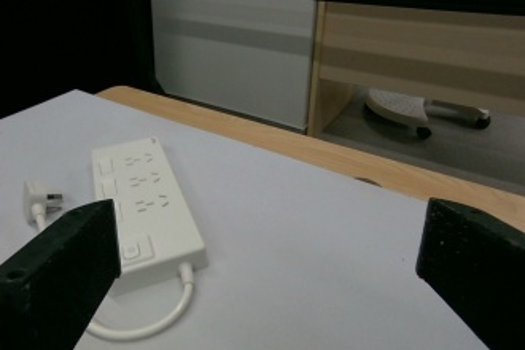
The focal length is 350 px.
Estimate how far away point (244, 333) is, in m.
0.26
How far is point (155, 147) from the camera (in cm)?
43.1
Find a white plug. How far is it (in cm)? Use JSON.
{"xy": [43, 201], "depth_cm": 35.4}
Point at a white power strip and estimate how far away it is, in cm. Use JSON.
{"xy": [134, 178], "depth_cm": 37.8}
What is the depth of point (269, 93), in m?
1.64
